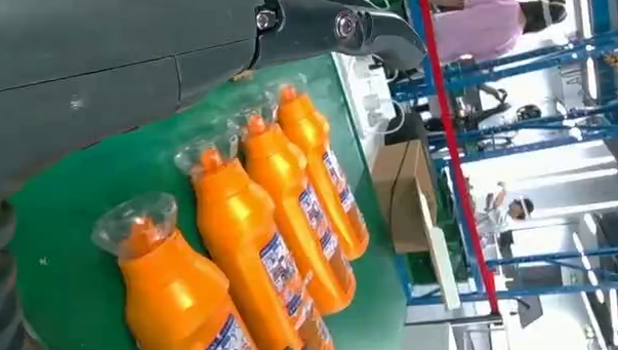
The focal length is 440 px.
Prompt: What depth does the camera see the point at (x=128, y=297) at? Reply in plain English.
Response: In this image, the depth of the point at (x=128, y=297) is roughly 0.340 meters.

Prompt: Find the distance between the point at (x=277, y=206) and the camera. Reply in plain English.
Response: In camera coordinates, the point at (x=277, y=206) has a depth of 0.533 meters.

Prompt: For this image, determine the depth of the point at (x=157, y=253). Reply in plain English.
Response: Measured from the camera, the point at (x=157, y=253) is 0.336 meters away.

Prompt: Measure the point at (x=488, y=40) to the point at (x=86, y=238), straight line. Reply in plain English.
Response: The Euclidean distance from the point at (x=488, y=40) to the point at (x=86, y=238) measures 2.510 meters.

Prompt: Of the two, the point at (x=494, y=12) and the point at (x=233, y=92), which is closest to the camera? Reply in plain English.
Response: Of the point at (x=494, y=12) and the point at (x=233, y=92), the camera is closer to the point at (x=233, y=92).

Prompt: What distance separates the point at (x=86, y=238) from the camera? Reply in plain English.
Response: Along the camera's viewing axis, the point at (x=86, y=238) is 0.333 meters out.

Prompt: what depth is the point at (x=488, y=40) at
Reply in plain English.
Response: The z-distance from the camera to the point at (x=488, y=40) is 2.406 meters.

